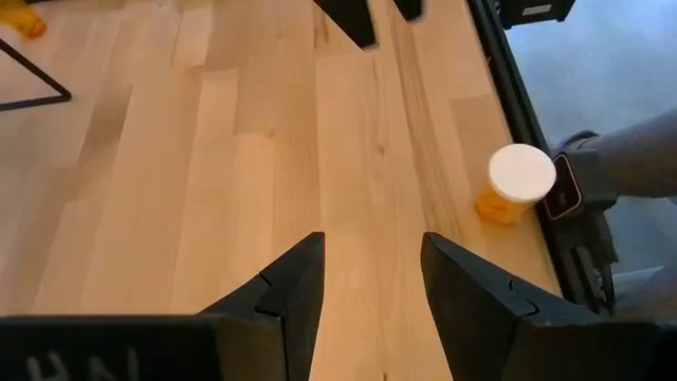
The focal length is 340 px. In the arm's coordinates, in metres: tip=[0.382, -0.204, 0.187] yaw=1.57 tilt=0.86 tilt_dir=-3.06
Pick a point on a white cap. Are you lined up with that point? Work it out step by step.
White cap: pixel (523, 175)
Where the gripper would land if lowered vertically: (378, 330)
Error right in the picture: about 0.109 m
Error up in the picture: about 0.094 m
Picture right, in the arm's axes = (cos(yaw), sin(yaw)) = (cos(1.57), sin(1.57)) = (0.001, 1.000)
Picture up, in the arm's axes = (-sin(yaw), cos(yaw)) = (-1.000, 0.001)
Move = error right * picture right + error up * picture up = 0.109 * (0.001, 1.000) + 0.094 * (-1.000, 0.001) = (-0.094, 0.109) m
New position = tip + move = (0.382, -0.204) + (-0.094, 0.109) = (0.288, -0.095) m
Distance to move = sqrt((-0.094)^2 + 0.109^2) = 0.144 m
Lined up (within 0.02 m)? 0.144 >= 0.02, so no
